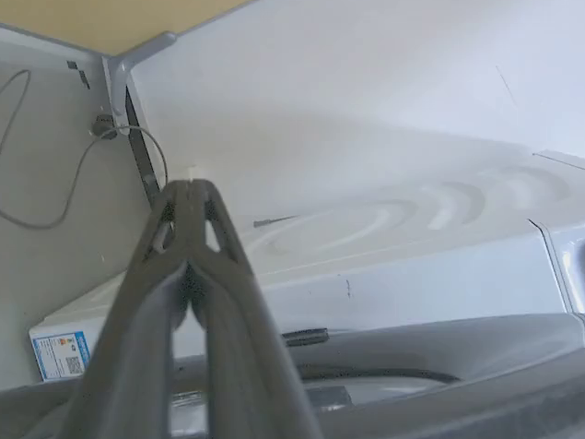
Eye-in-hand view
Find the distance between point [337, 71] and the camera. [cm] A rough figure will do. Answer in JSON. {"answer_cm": 104}
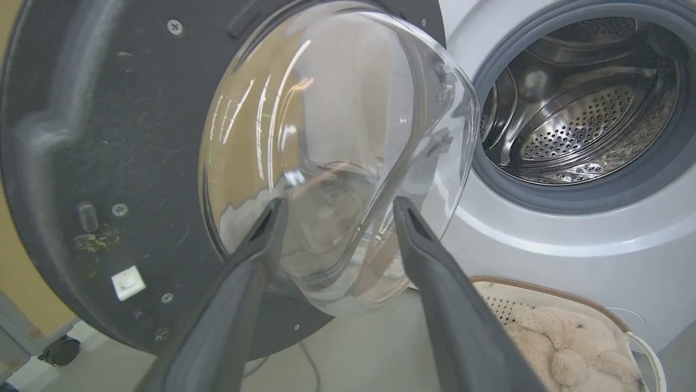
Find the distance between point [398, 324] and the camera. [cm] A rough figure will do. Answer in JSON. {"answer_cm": 64}
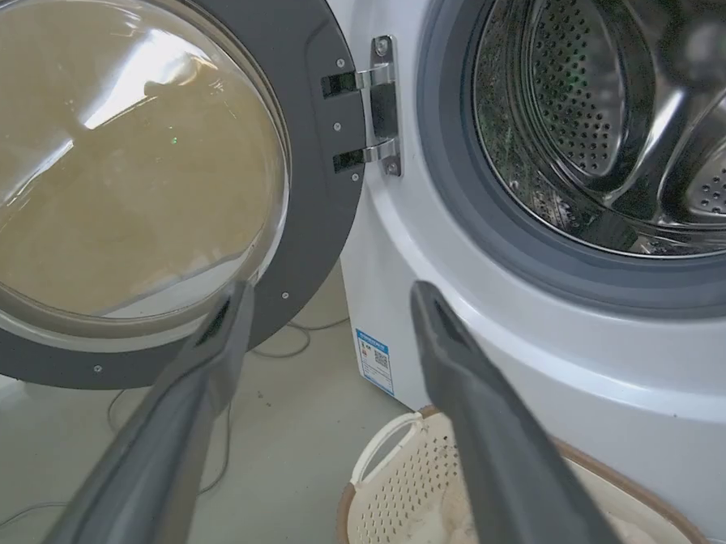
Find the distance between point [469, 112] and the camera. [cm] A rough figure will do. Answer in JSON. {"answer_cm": 42}
